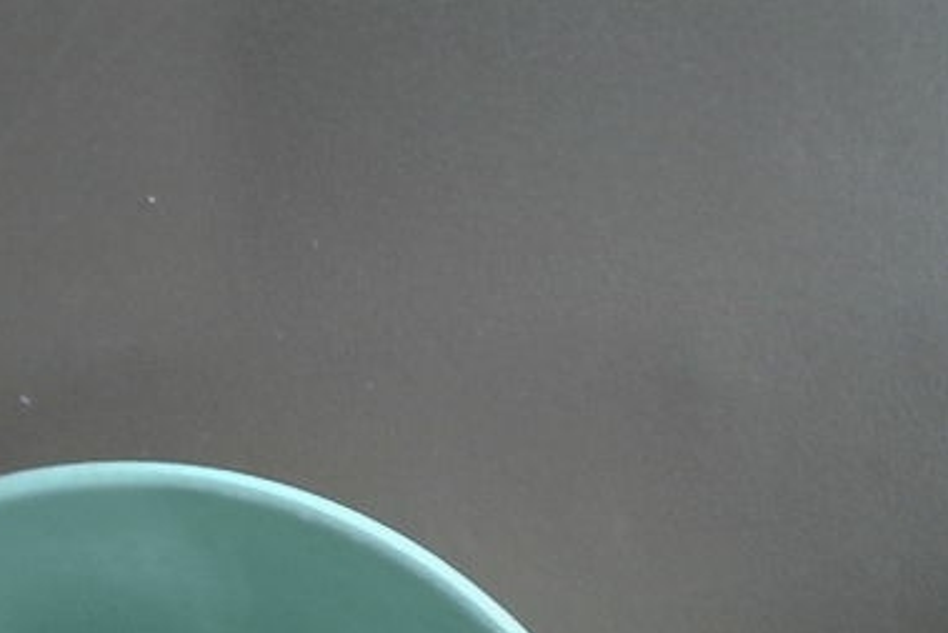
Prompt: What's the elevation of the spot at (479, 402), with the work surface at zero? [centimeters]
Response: about 0 cm

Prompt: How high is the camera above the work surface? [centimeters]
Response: about 19 cm

